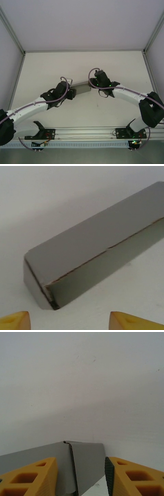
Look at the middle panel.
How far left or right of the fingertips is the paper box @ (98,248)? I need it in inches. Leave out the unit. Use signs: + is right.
0.6
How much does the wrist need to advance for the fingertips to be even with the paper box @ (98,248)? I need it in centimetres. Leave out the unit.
2.9
